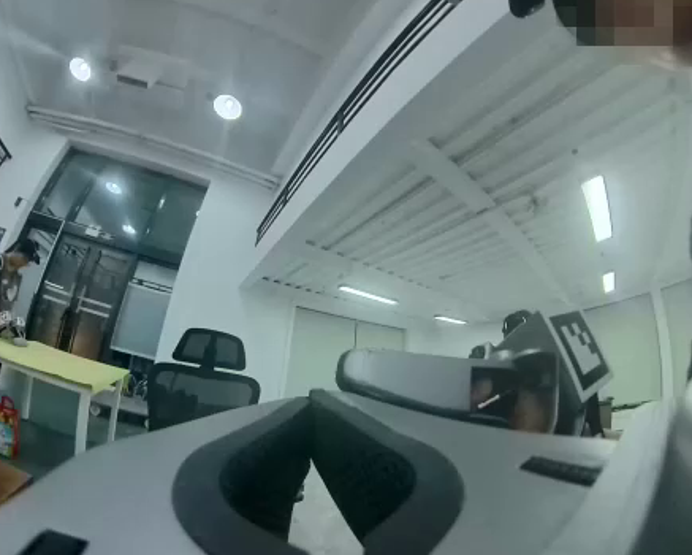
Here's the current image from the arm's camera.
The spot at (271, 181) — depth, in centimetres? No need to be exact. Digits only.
494
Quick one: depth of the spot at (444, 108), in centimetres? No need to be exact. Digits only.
115
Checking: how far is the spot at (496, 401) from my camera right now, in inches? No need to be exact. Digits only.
5
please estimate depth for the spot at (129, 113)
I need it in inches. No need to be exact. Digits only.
123
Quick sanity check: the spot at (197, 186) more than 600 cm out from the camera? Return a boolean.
false
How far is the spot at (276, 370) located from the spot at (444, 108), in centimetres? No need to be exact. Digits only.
457
